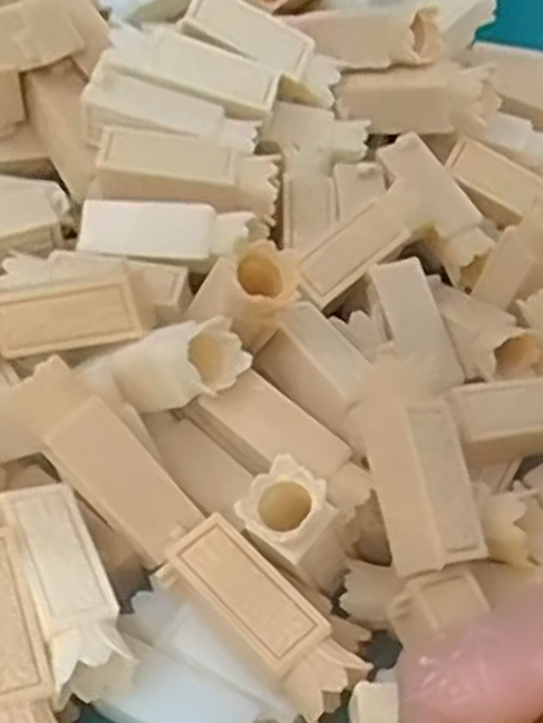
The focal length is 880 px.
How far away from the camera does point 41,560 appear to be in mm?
240

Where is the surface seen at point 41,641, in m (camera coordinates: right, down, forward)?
(-0.059, 0.072, 0.227)

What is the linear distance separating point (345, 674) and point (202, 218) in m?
0.17

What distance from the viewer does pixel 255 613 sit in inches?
9.02

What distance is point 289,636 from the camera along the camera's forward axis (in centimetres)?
22.5

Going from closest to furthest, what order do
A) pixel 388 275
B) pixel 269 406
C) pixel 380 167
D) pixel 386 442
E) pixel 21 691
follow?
1. pixel 21 691
2. pixel 386 442
3. pixel 269 406
4. pixel 388 275
5. pixel 380 167

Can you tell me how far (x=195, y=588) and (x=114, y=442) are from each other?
0.152 feet

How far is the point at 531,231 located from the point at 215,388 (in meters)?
0.12

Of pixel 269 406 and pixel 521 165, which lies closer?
pixel 269 406

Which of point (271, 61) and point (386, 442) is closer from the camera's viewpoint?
point (386, 442)

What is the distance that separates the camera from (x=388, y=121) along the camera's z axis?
1.206 feet

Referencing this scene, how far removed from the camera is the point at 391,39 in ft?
1.17

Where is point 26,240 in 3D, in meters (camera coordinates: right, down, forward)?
(-0.082, -0.039, 0.326)

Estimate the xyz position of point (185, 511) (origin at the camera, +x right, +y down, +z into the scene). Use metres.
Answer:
(-0.024, 0.043, 0.253)

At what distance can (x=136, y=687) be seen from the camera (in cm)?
23.5

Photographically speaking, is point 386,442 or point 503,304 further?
point 503,304

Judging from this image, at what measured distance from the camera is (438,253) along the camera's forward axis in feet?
1.10

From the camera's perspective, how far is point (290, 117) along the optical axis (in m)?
0.36

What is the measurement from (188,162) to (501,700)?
0.23 metres

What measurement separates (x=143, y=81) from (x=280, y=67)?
53 mm

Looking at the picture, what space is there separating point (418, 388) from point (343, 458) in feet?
0.10

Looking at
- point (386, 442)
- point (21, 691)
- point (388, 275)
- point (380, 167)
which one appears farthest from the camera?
point (380, 167)

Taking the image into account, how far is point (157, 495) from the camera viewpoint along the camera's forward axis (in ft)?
0.83
